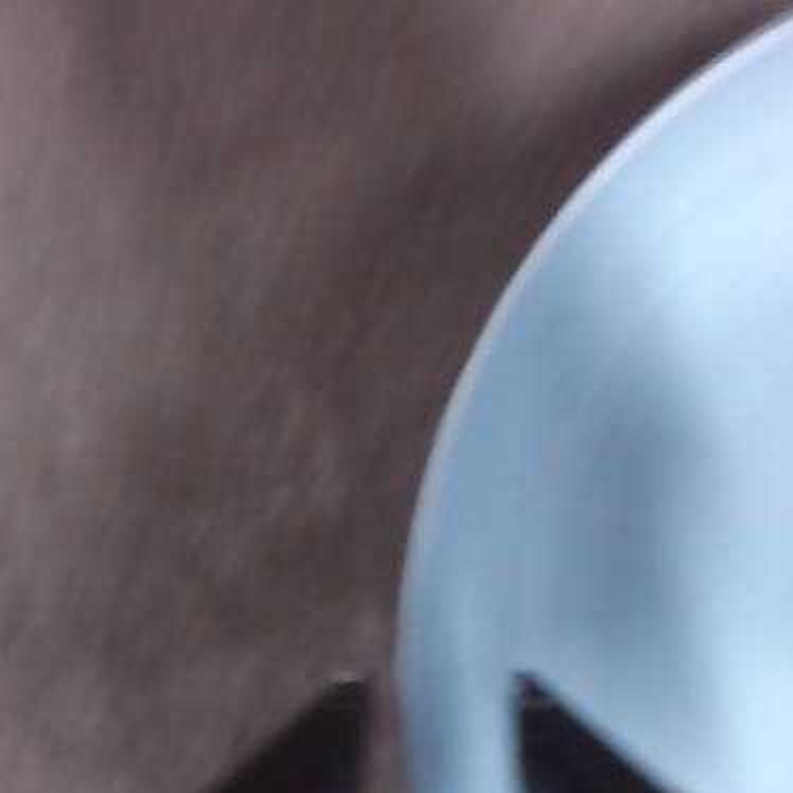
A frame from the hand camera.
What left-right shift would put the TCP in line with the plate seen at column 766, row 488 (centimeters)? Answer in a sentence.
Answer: In the left-right direction, the plate seen at column 766, row 488 is displaced from the claw by 5.2 centimeters to the right.
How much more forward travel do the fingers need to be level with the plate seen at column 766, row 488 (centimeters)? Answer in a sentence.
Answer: Ignoring sideways offset, the plate seen at column 766, row 488 is ahead of the fingertips along the approach axis by 4.2 centimeters.
